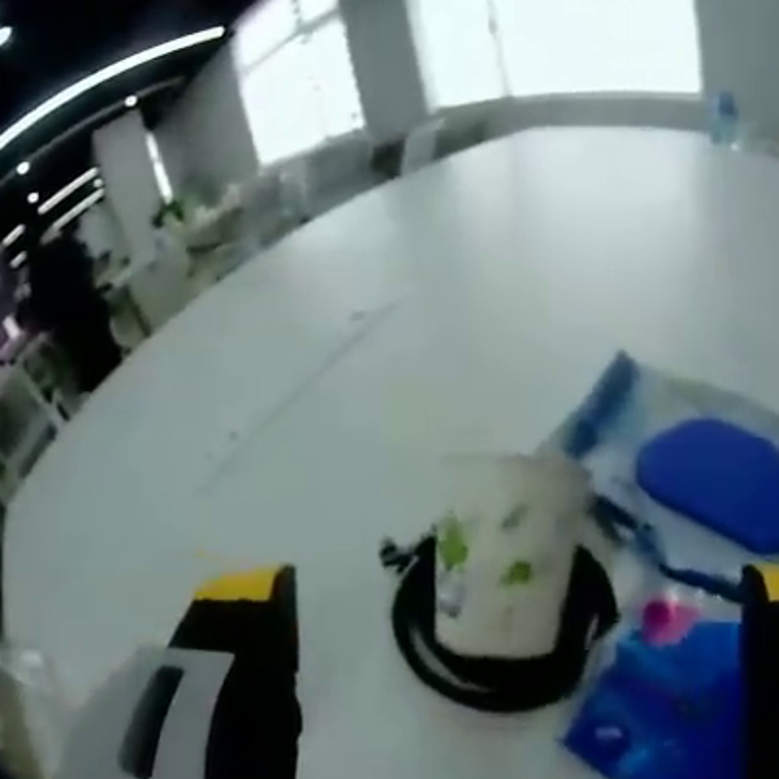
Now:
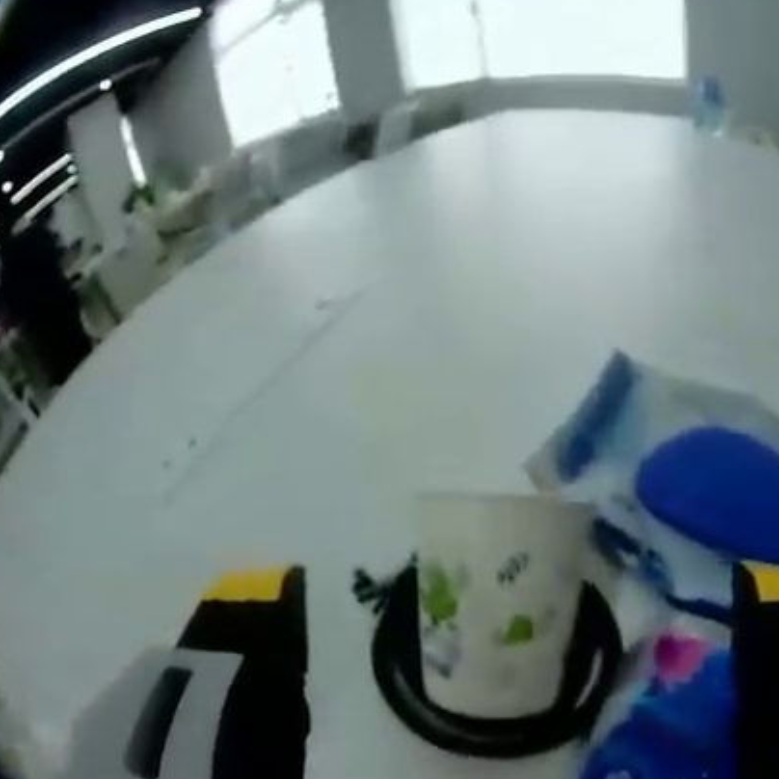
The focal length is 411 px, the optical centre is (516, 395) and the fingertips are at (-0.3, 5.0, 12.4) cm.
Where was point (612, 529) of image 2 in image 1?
[611, 506]
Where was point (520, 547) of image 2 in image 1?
[526, 500]
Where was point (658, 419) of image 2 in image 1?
[657, 411]
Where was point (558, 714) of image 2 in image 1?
[554, 662]
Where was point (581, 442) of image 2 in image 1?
[586, 428]
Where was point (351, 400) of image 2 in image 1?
[381, 400]
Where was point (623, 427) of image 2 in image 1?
[625, 417]
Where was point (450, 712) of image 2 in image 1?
[456, 655]
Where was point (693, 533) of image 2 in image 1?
[686, 511]
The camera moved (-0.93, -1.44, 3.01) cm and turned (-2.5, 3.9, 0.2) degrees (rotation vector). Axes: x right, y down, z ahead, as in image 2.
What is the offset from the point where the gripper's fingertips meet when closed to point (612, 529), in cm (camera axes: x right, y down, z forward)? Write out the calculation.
Match in image 1: (611, 506)
Lens distortion: small
With the camera's turn undone = (611, 506) rotated by (2.5, -3.9, -0.2) degrees = (581, 485)
Parallax in y = 485 - 529 = -44 px
Pixels from centre = 485 - 395 = 90 px
Depth = (focal length * move down - pixels from centre * move ahead) / parallax = (411 * (-1.44) - 90 * 3.01) / (-44) = (-591.84 - 270.9) / (-44) = -862.74 / (-44) = 19.6 cm
Right of the camera ≈ 4.8 cm
Down from the camera ≈ 6.7 cm
From the fingertips = (right, down, depth) - fingertips = (4.8, 6.7, 19.6) - (-0.3, 5.0, 12.4) = (5.1, 1.7, 7.2) cm
If I closed now, would that point be between the fingertips? no
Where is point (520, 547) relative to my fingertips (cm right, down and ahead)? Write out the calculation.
Match in image 1: (526, 500)
Lens distortion: small
With the camera's turn undone = (526, 500) rotated by (2.5, -3.9, -0.2) degrees = (498, 481)
Parallax in y = 481 - 547 = -66 px
Pixels from centre = 481 - 395 = 86 px
Depth = (focal length * move down - pixels from centre * move ahead) / parallax = (411 * (-1.44) - 86 * 3.01) / (-66) = (-591.84 - 258.86) / (-66) = -850.7 / (-66) = 12.9 cm
Right of the camera ≈ 0.1 cm
Down from the camera ≈ 5.0 cm
From the fingertips = (right, down, depth) - fingertips = (0.1, 5.0, 12.9) - (-0.3, 5.0, 12.4) = (0.4, 0.0, 0.5) cm
If I closed now, would that point be between the fingertips? yes
